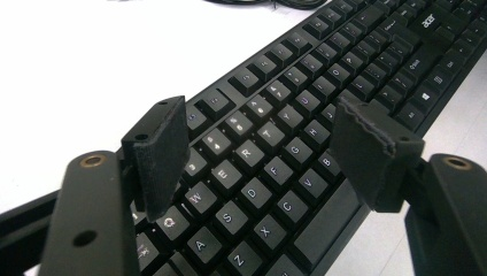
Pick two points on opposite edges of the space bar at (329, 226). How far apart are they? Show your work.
True size ~ 1.5 cm
Endpoints: (316, 216), (338, 234)
Size in the image = sqrt((338 - 316)**2 + (234 - 216)**2) = 28 px
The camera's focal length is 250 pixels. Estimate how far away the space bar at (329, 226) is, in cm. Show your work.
Distance from the camera = focal length * true size / size in the image = 250 * 1.5 / 28 = 13.4 cm
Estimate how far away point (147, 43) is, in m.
0.207
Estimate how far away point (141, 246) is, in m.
0.120
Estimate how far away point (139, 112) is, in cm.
17.6
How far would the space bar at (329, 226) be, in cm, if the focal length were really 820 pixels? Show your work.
Distance from the camera = focal length * true size / size in the image = 820 * 1.5 / 28 = 43.9 cm
